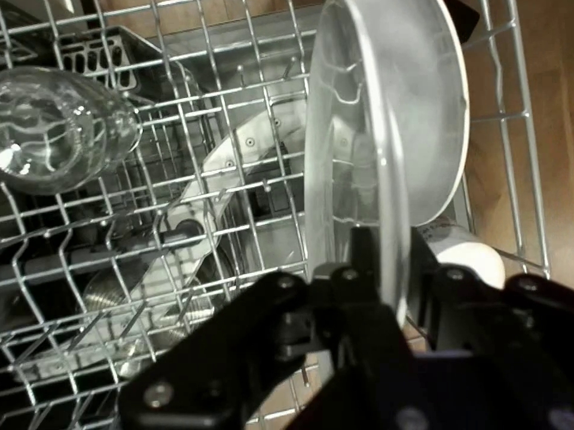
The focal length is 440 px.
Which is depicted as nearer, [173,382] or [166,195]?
[173,382]

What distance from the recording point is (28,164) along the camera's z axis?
264 mm

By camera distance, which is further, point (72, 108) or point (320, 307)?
point (72, 108)

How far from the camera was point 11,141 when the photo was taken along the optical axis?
0.260 meters

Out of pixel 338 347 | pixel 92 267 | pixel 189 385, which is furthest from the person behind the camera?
pixel 92 267

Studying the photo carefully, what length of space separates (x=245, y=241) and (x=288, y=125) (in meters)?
0.130

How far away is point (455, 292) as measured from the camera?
118 millimetres

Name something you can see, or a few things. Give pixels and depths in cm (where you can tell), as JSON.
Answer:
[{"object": "glossy white plate", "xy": [351, 162]}, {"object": "dishwasher rack", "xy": [527, 113], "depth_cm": 28.9}, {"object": "clear glass jar", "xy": [52, 132]}]

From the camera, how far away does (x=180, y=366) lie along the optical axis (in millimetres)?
90

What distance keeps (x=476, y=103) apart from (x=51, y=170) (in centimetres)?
99.5

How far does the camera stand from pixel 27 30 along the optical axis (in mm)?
403

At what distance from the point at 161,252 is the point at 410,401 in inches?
14.23

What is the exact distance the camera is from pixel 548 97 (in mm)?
1024

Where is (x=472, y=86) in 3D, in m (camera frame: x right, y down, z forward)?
(0.439, -0.304, 1.023)

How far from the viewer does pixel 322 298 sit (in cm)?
12.3

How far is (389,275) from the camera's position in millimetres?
144

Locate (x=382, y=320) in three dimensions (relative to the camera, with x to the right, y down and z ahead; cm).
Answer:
(2.1, 2.4, 9.7)

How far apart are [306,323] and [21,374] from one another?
17.04 inches
